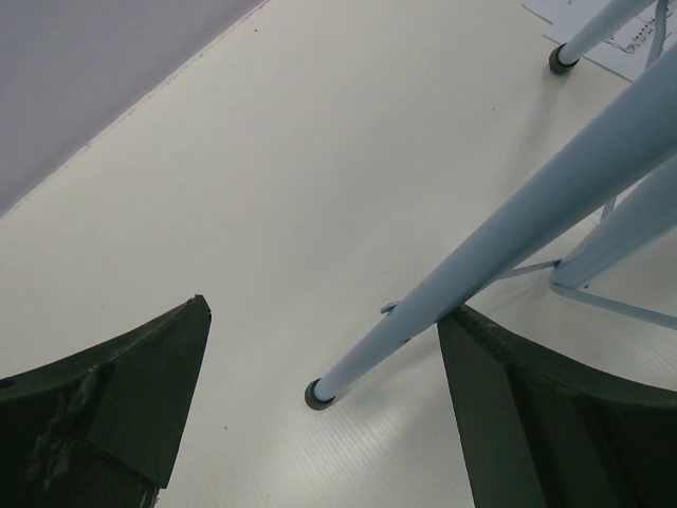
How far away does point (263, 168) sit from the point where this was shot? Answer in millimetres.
356

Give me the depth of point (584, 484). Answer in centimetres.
6.5

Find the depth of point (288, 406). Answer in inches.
11.7

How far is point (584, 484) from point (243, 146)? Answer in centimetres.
35.4

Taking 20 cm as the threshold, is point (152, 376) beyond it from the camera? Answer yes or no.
no

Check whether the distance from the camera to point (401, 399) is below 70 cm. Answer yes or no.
yes

